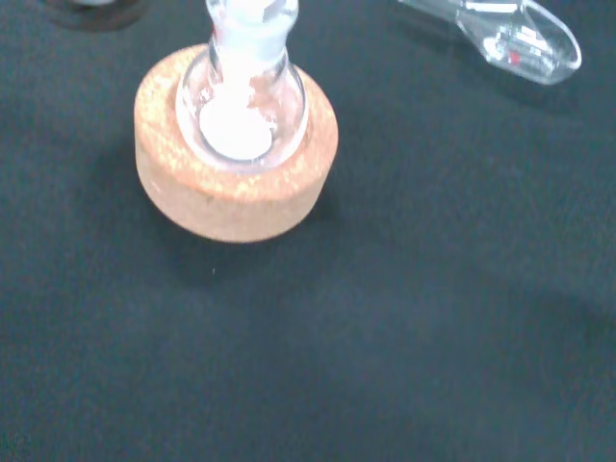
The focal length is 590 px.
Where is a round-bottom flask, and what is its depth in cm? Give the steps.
Location: (241, 100)
Edge pixels: (178, 87), (303, 87)
Apparent span = 303 - 178 = 125 px
Real span ≈ 4.6 cm
Distance = focal length * real span / apparent span = 590 * 4.6 / 125 = 21.7 cm
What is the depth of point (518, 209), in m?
0.280
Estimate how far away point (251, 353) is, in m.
0.212
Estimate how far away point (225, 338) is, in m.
0.212
